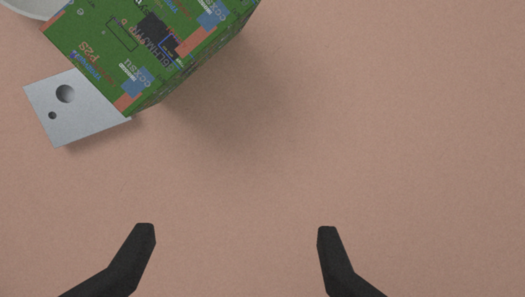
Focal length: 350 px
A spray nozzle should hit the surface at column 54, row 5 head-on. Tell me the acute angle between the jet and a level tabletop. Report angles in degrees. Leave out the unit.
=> 44
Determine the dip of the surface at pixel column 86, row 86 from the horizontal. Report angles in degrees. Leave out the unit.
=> 0
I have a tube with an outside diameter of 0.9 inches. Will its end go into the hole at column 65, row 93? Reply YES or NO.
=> NO
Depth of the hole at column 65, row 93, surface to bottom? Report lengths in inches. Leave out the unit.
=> 0.4
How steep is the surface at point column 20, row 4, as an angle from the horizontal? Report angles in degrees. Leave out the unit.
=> 68
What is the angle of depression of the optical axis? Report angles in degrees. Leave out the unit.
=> 76
